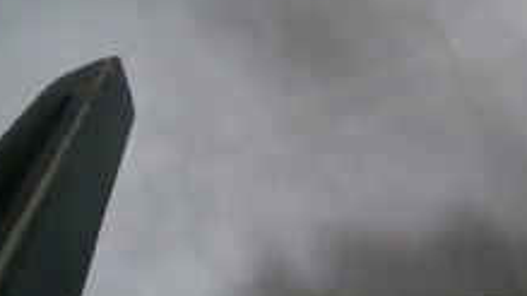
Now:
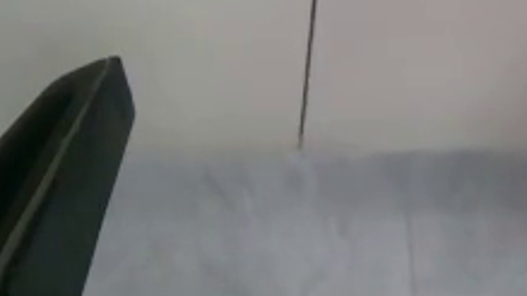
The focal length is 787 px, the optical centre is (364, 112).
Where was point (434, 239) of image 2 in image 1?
out of view
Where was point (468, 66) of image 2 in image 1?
out of view
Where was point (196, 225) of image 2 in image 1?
out of view
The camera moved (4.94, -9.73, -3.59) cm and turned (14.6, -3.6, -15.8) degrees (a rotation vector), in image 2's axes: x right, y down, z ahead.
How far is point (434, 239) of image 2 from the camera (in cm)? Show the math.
In image 1: out of view, so can't triangulate
Depth by eye: about 86.8 cm
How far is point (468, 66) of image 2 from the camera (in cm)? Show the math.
In image 1: out of view, so can't triangulate
Depth by eye: about 61.3 cm
